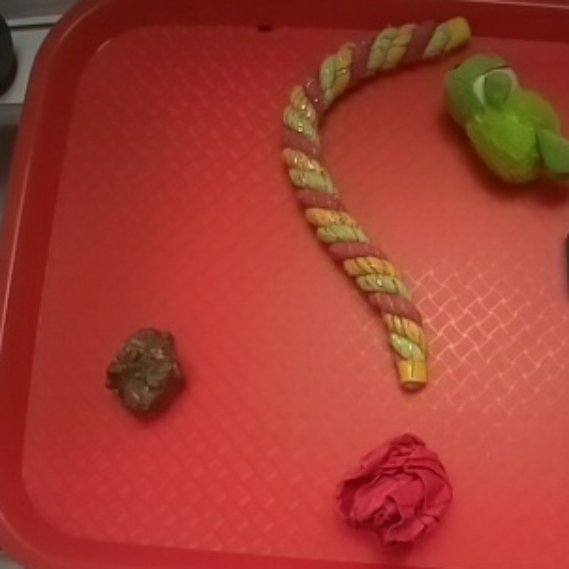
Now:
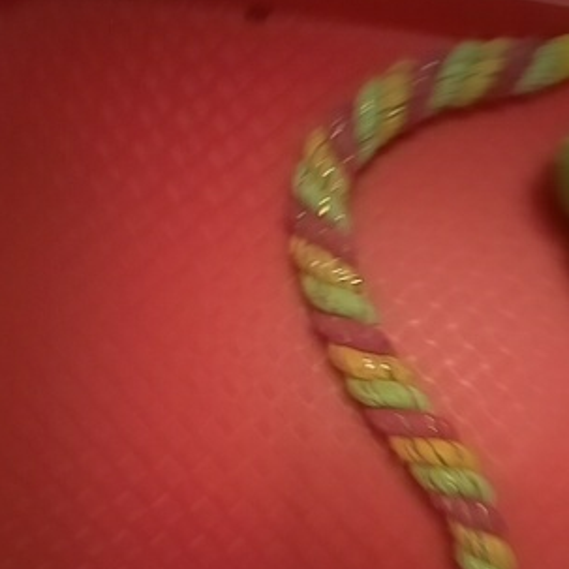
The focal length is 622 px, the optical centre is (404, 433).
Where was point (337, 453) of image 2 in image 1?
[314, 282]
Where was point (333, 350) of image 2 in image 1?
[308, 211]
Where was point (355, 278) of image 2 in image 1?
[321, 167]
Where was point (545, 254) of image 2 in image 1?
[448, 154]
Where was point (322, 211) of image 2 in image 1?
[299, 129]
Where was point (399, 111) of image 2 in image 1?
[346, 70]
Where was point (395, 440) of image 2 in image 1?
[346, 262]
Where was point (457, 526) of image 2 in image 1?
[386, 314]
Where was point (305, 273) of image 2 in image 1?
[290, 167]
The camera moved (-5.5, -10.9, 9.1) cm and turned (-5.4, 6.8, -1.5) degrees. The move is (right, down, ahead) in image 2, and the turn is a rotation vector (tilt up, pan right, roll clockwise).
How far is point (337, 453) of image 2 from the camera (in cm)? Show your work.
Same point in image 1: (314, 282)
Lens distortion: small
With the camera's turn undone = (314, 282) rotated by (5.4, -6.8, 1.5) degrees = (238, 210)
Parallax in y = 210 - 453 = -243 px
Pixels from centre = 210 - 433 = -223 px
Depth = (focal length × move down - pixels from centre × move ahead) / parallax = (622 × (-10.9) - (-223) × 9.1) / (-243) = (-6779.8 - (-2029.3)) / (-243) = -4750.5 / (-243) = 19.5 cm
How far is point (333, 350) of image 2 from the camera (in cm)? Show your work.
Same point in image 1: (308, 211)
Lens distortion: small
With the camera's turn undone = (308, 211) rotated by (5.4, -6.8, 1.5) degrees = (232, 132)
Parallax in y = 132 - 350 = -218 px
Pixels from centre = 132 - 433 = -301 px
Depth = (focal length × move down - pixels from centre × move ahead) / parallax = (622 × (-10.9) - (-301) × 9.1) / (-218) = (-6779.8 - (-2739.1)) / (-218) = -4040.7 / (-218) = 18.5 cm
